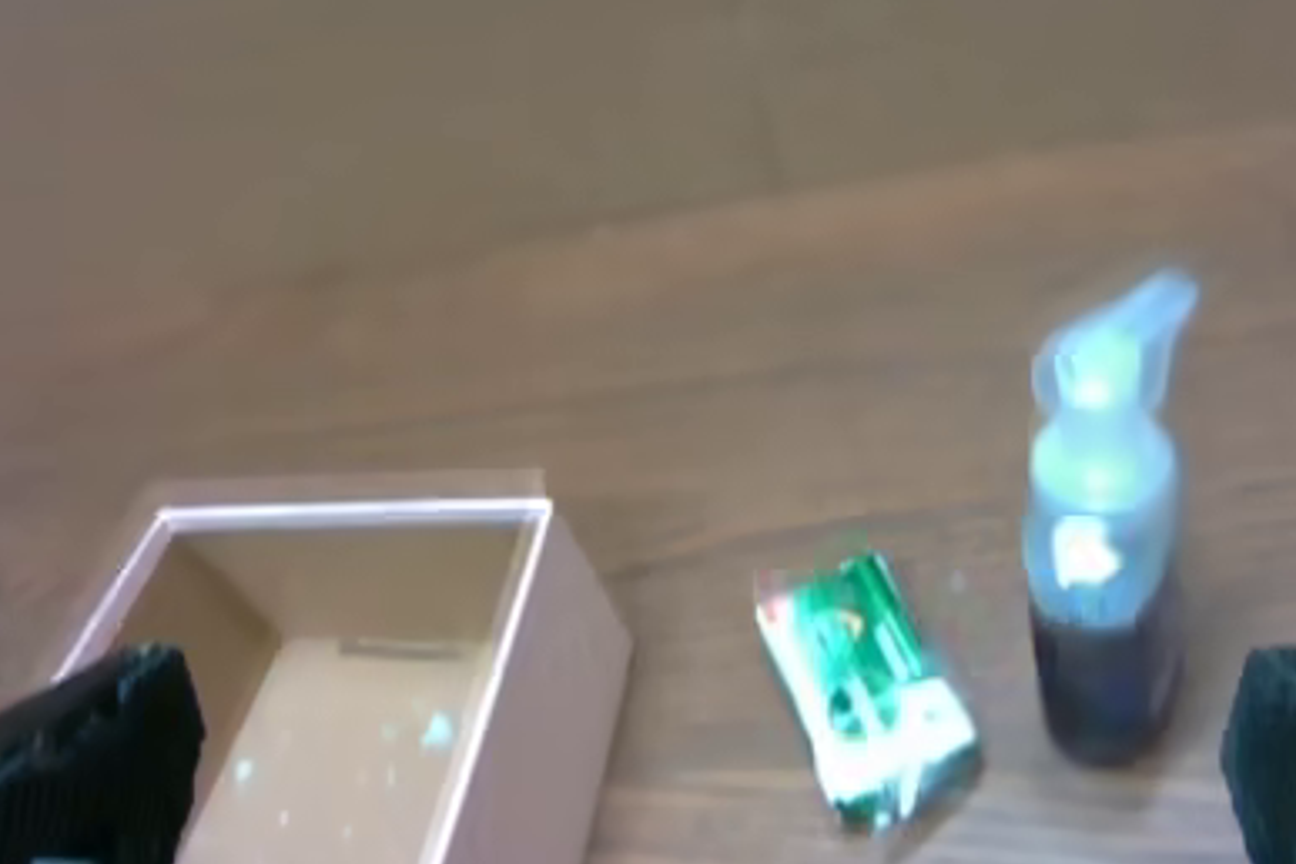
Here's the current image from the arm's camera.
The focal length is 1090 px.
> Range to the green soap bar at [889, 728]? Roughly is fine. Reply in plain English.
The depth of the green soap bar at [889, 728] is 38 centimeters.
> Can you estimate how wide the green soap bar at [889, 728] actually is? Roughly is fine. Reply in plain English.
The green soap bar at [889, 728] measures 5 centimeters across.
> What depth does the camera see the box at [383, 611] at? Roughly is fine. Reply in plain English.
From the lens, the box at [383, 611] is about 48 centimeters away.
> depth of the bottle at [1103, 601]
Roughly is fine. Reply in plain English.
Looking through the camera, the bottle at [1103, 601] is about 32 centimeters away.
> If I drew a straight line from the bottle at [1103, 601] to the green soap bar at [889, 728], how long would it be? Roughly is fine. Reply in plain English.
The distance separating the bottle at [1103, 601] and the green soap bar at [889, 728] is roughly 10 centimeters.
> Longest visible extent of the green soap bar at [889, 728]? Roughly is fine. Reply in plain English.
The estimated length of the green soap bar at [889, 728] is 9 centimeters.
